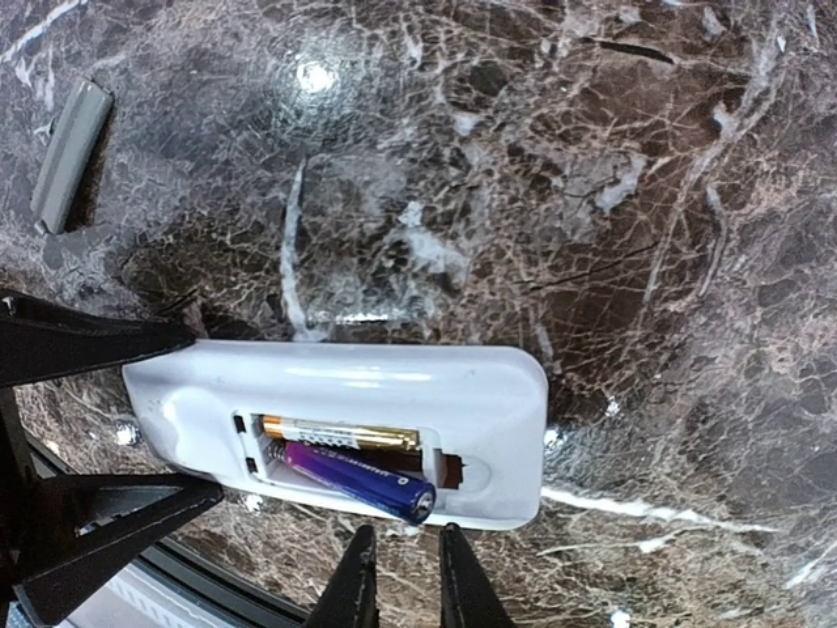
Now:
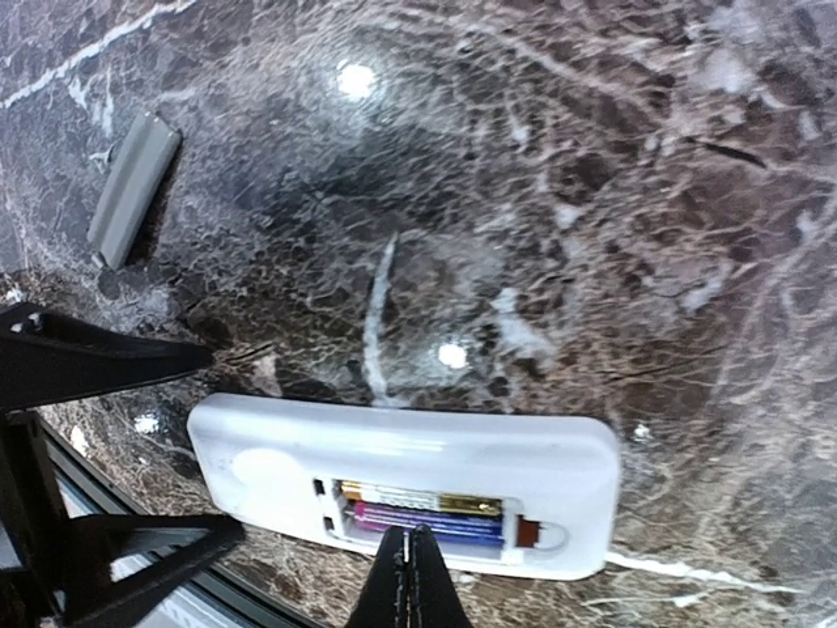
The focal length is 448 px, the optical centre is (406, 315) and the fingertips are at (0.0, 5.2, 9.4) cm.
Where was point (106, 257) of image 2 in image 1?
[47, 223]
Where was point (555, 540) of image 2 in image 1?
[479, 479]
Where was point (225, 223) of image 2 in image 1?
[152, 174]
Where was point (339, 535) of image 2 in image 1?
[262, 478]
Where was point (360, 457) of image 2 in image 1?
[278, 389]
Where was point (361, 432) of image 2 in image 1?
[278, 363]
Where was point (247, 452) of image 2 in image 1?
[173, 391]
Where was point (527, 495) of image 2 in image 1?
[445, 426]
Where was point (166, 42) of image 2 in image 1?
[101, 14]
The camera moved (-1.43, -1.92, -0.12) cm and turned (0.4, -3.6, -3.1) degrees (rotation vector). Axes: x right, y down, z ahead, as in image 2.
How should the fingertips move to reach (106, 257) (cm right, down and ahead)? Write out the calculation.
In image 1: (47, 223)
Lens distortion: too large to triangulate
Estimated depth ≈ 13.6 cm
Right of the camera ≈ -10.8 cm
Down from the camera ≈ -2.1 cm
Offset = (right, down, depth) − fingertips = (-10.8, -2.1, 13.6) − (0.0, 5.2, 9.4) = (-10.8, -7.3, 4.2) cm
Would closing now pinch that exact spot? no
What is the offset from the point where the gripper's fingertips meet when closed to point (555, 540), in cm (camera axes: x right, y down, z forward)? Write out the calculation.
In image 1: (479, 479)
Lens distortion: too large to triangulate
Estimated depth ≈ 9.8 cm
Right of the camera ≈ 3.7 cm
Down from the camera ≈ 5.6 cm
Offset = (right, down, depth) − fingertips = (3.7, 5.6, 9.8) − (0.0, 5.2, 9.4) = (3.7, 0.4, 0.4) cm
Would closing now pinch that exact spot? maybe
